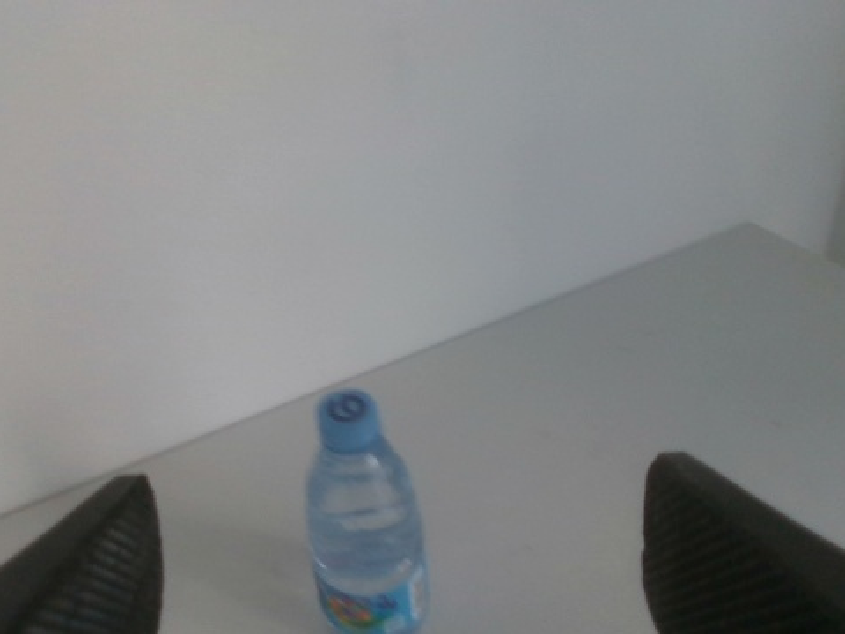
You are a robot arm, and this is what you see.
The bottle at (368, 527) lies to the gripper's left.
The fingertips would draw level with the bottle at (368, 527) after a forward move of 234 millimetres.
